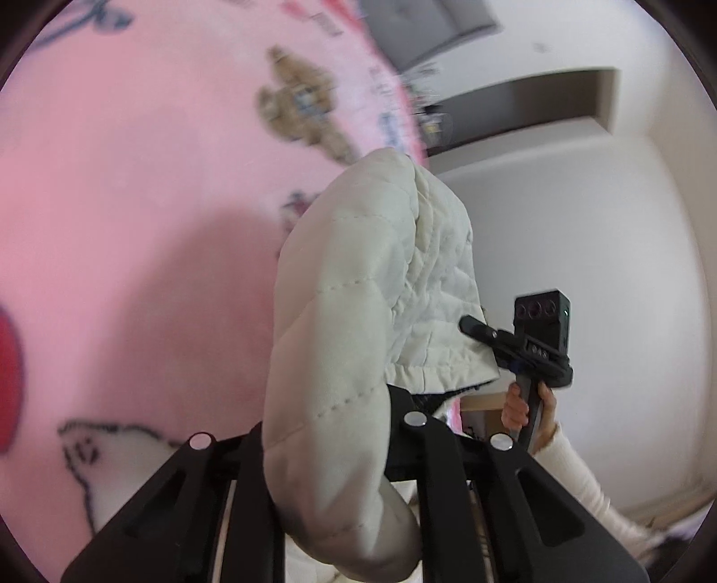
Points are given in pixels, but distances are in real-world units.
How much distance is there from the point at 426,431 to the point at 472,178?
8.843 feet

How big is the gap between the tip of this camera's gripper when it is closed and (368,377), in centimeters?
6.6

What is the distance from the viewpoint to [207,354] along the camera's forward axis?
163mm

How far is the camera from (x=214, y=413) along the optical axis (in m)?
0.16

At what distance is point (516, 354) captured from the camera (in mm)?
234

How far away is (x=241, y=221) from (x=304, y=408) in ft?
0.61

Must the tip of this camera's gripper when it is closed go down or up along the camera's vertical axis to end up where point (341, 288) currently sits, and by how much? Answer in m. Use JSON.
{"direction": "up", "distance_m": 0.038}

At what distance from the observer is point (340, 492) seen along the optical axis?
0.05 meters

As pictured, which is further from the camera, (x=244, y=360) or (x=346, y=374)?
(x=244, y=360)

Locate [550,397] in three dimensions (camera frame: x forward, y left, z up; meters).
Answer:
(0.250, -0.229, -0.111)

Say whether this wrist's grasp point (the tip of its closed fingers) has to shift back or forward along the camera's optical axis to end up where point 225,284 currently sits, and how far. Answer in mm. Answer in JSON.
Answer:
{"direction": "forward", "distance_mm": 53}

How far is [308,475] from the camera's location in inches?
2.14

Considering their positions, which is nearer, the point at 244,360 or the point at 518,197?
the point at 244,360

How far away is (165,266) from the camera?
144 millimetres

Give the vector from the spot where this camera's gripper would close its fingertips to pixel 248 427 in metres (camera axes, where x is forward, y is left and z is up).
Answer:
(0.046, 0.077, -0.056)

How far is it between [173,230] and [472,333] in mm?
249

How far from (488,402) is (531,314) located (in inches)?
67.92

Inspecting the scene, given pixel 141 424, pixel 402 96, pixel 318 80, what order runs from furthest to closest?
pixel 402 96 → pixel 318 80 → pixel 141 424

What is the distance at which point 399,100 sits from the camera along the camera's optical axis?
2.376 feet

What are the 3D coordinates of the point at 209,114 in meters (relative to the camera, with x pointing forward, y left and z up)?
(0.176, 0.126, 0.164)

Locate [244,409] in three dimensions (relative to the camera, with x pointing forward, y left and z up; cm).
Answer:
(17.8, 7.9, -7.7)

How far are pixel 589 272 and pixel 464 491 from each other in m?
2.40

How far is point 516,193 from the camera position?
198.9cm

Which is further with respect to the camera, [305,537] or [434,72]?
[434,72]

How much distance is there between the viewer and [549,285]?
5.849 feet

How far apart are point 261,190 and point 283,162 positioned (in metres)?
0.05

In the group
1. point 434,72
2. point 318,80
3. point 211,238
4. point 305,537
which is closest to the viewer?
point 305,537
